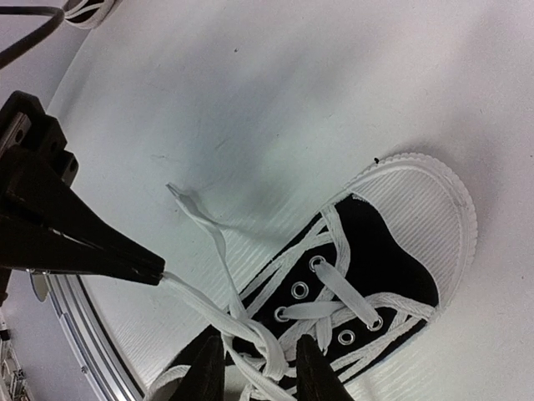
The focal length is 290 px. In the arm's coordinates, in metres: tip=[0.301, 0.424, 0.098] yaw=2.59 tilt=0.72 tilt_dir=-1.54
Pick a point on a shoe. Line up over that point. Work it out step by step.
Shoe: at (375, 265)
Where the gripper would land: (300, 318)
Gap right in the image ≈ 0.034 m
Gap up in the image ≈ 0.023 m
Image right, in the arm's axes = (cos(yaw), sin(yaw)) = (cos(2.59), sin(2.59)) = (-0.852, 0.524)
Image up, in the arm's axes = (-sin(yaw), cos(yaw)) = (-0.524, -0.852)
Move = gap right · image right + gap up · image up = 0.034 · (-0.852, 0.524) + 0.023 · (-0.524, -0.852) = (-0.041, -0.002) m
New position = tip + move = (0.301, 0.424) + (-0.041, -0.002) = (0.260, 0.422) m
Length of the move = √((-0.041)² + (-0.002)²) = 0.041 m
Already lined up (within 0.02 m)? 0.041 ≥ 0.02, so no
